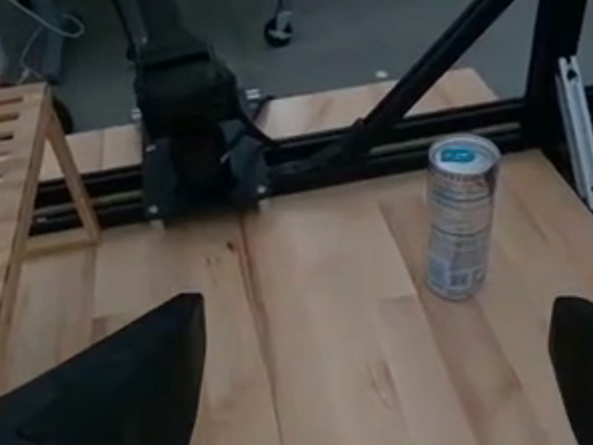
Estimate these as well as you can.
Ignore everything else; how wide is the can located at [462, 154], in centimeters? 4.7 centimeters or so.
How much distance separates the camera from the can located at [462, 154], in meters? The can located at [462, 154] sits about 0.482 meters away.
